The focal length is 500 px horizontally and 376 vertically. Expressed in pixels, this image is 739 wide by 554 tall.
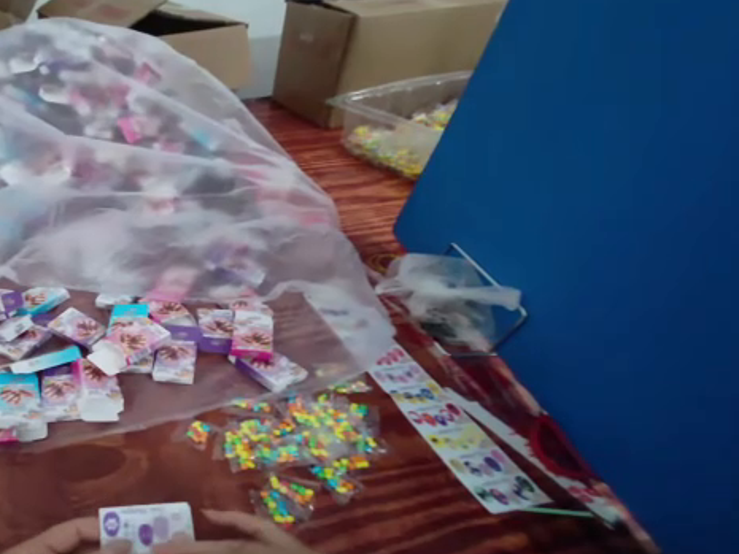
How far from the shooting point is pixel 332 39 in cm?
98.9

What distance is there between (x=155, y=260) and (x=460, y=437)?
367 millimetres

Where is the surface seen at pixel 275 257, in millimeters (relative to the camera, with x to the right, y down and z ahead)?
(-107, -33, 634)

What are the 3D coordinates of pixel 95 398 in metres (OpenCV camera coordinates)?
(-0.235, 0.151, 0.406)

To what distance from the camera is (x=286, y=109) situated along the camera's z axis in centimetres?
116.5

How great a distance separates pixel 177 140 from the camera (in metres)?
0.701

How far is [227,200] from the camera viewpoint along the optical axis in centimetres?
69.2

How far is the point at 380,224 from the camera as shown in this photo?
0.819 metres

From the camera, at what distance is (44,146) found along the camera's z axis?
21.91 inches

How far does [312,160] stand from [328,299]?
0.493 meters

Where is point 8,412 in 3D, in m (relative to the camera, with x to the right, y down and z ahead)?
(-0.297, 0.161, 0.356)

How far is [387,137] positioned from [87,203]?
616 mm

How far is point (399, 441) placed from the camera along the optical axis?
0.503 metres

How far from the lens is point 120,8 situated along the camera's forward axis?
0.742m

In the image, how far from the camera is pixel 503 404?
22.81 inches
